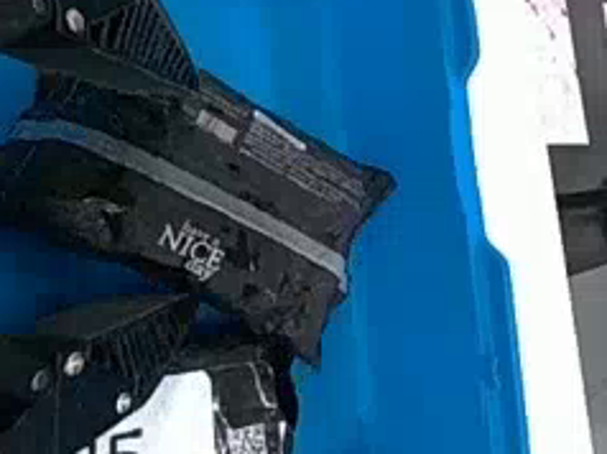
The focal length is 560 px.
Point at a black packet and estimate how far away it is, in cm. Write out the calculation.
Pixel: (179, 184)
Edges: (23, 116), (345, 254)
Size in pixels = sqrt((345 - 23)^2 + (254 - 116)^2) = 350 px
True size ≈ 11.5 cm
Depth = focal length * true size / size in pixels = 560 * 11.5 / 350 = 18.4 cm
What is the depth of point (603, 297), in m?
2.02
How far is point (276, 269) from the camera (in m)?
0.19
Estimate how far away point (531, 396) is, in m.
0.37
